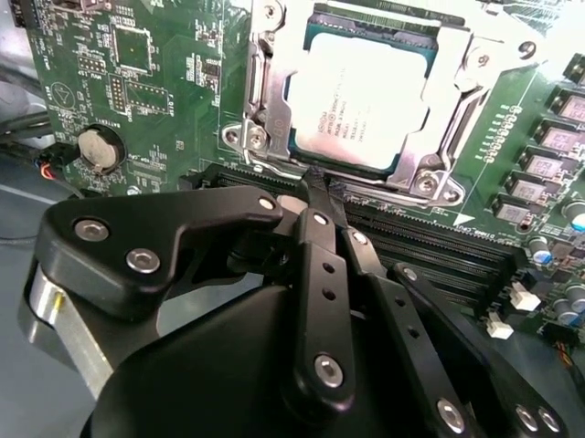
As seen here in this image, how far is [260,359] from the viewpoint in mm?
67

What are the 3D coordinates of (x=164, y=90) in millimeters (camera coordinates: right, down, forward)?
(-53, -53, 152)

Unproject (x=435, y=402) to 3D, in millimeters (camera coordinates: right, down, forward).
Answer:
(26, 34, 65)

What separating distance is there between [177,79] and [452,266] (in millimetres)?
143

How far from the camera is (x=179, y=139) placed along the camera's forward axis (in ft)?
0.538

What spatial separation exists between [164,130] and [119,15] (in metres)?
0.047

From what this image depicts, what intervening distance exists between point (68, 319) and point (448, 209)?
13.7cm

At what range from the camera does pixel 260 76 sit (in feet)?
0.433

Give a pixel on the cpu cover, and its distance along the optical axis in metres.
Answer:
(453, 108), 0.122 metres

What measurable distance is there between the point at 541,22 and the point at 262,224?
0.335 feet

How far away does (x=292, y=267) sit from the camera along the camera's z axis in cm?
9.8

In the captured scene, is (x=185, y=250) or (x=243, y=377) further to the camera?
(x=185, y=250)

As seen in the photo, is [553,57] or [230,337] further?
[553,57]

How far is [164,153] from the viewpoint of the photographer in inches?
6.74

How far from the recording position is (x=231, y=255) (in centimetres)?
10.7

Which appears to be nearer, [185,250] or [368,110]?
[185,250]

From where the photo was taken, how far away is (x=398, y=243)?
0.529 ft

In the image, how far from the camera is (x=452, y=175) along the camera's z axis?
5.55 inches
